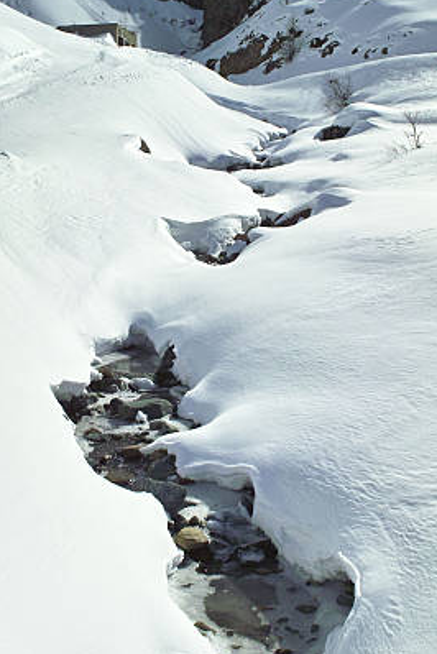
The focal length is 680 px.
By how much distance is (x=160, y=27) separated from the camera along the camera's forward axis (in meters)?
48.0

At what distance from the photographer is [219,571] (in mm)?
4068

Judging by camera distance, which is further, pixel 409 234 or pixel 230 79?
pixel 230 79

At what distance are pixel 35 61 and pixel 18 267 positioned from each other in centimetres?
1311

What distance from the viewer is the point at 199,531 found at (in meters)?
4.32

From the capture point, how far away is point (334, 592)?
3752 mm

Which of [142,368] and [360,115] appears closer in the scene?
[142,368]

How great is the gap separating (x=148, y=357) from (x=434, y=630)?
4.77 m

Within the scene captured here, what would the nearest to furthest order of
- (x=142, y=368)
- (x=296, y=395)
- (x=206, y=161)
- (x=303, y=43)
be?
1. (x=296, y=395)
2. (x=142, y=368)
3. (x=206, y=161)
4. (x=303, y=43)

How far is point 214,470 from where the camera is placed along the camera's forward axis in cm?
475

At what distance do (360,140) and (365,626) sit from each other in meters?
13.5

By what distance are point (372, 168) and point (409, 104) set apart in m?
6.95

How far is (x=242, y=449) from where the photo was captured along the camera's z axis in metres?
4.71

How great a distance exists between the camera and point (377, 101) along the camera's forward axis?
63.5ft

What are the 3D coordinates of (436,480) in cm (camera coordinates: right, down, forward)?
(117, 83, 367)

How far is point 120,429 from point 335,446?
7.07ft

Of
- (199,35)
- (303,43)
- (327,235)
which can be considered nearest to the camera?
(327,235)

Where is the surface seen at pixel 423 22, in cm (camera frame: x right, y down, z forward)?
(805, -1200, 2638)

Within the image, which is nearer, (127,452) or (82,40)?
(127,452)

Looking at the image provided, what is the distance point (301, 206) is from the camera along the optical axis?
11.2 metres

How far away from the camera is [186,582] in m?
3.95

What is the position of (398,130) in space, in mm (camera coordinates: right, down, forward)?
(4126, -4506, 15447)

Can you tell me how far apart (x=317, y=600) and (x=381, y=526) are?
585 mm
